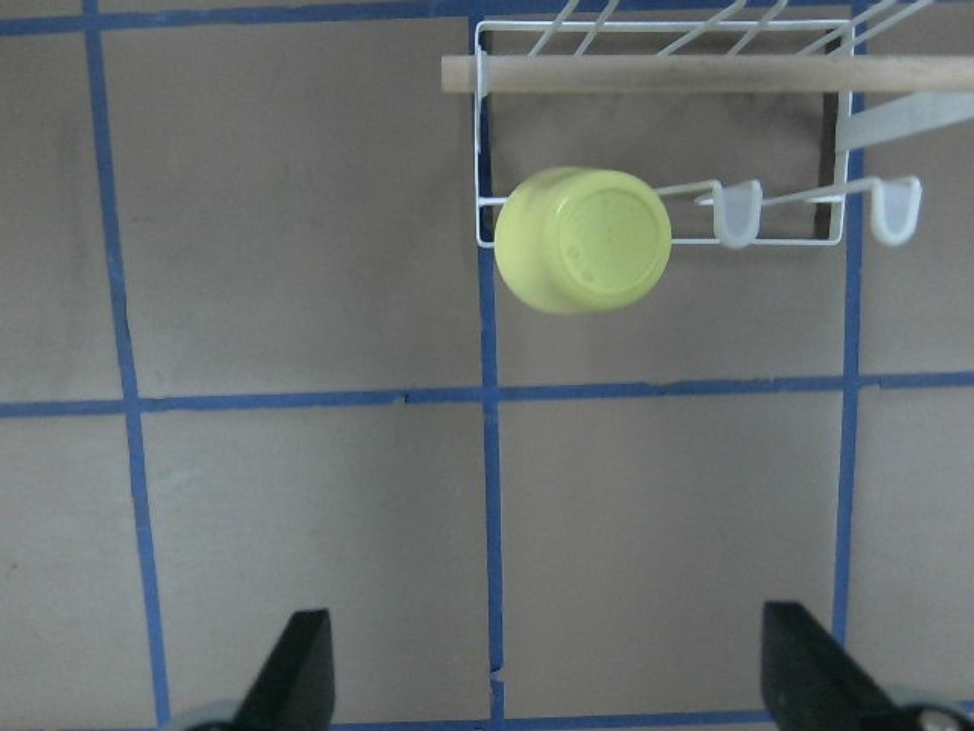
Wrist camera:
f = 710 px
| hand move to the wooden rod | Left 0.2 inches, up 6.1 inches, forward 5.0 inches |
